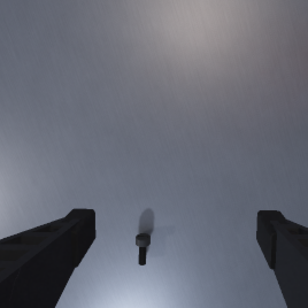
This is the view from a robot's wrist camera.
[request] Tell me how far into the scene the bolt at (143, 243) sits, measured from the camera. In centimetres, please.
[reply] around 40.2cm
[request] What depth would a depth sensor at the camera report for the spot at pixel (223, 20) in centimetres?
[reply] around 34.6cm
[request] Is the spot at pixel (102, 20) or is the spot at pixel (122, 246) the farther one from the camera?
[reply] the spot at pixel (122, 246)
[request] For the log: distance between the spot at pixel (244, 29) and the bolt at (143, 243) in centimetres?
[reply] around 28.8cm
